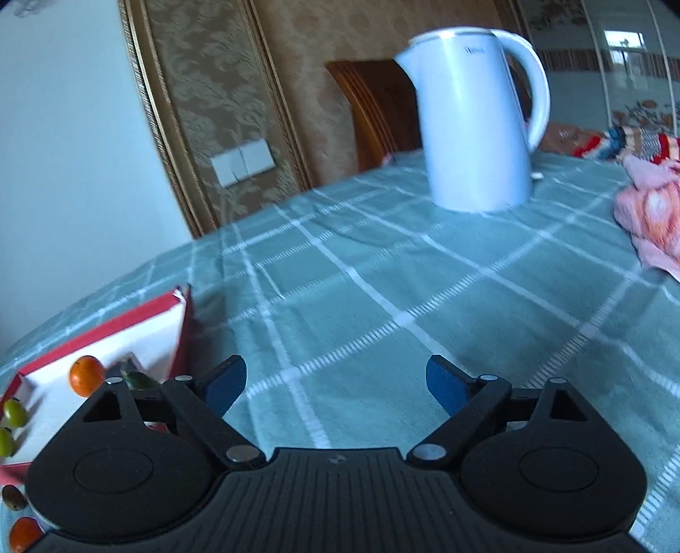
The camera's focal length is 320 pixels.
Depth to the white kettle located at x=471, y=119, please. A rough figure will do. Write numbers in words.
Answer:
thirty-one centimetres
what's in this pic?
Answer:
A gripper's view of a table with a checked cloth, with a pale kettle at the back and a red-rimmed white tray of small round items on the left.
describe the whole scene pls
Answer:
A black two-fingered gripper looks out over a table covered in a blue-green cloth with white check lines. A red-rimmed white tray with small orange and green round items sits on the left, and a pale kettle stands toward the back with pink cloth at the right edge. Behind the table are a wooden chair back and a patterned wall with gold-coloured trim.
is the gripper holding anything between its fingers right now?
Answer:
No, it's empty.
